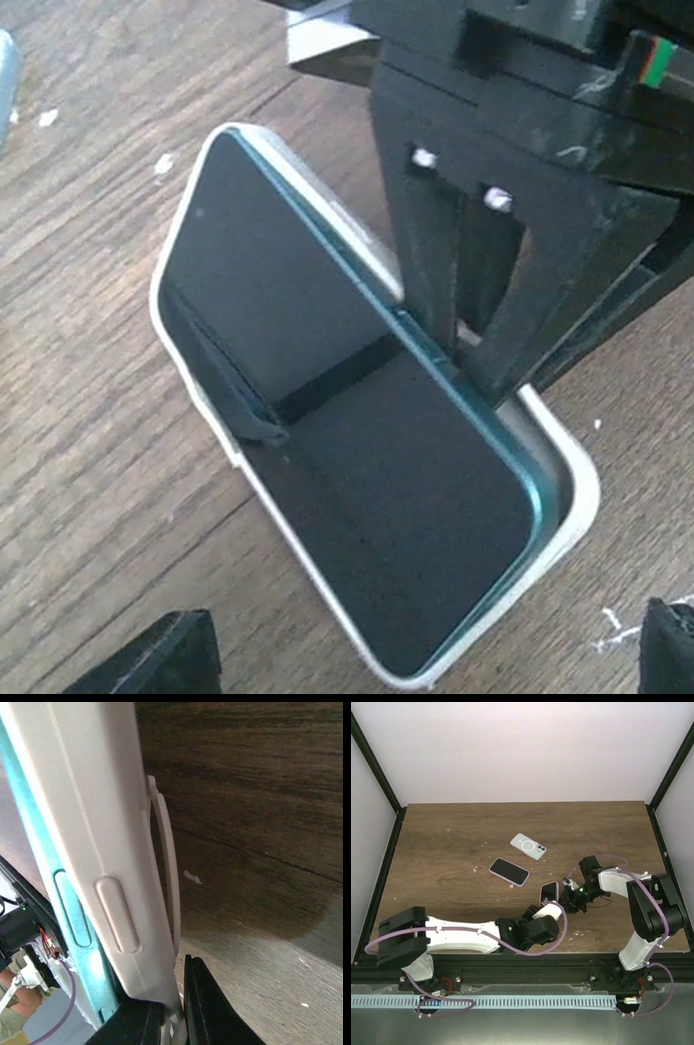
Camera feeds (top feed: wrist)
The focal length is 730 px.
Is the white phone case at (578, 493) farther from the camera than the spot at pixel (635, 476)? no
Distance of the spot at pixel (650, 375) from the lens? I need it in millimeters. approximately 198 millimeters
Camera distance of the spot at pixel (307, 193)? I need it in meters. approximately 0.189 meters
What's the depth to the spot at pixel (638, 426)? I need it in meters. approximately 0.193 meters
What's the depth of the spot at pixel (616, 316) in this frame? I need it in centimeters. approximately 14.8 centimeters
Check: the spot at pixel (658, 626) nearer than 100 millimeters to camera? yes
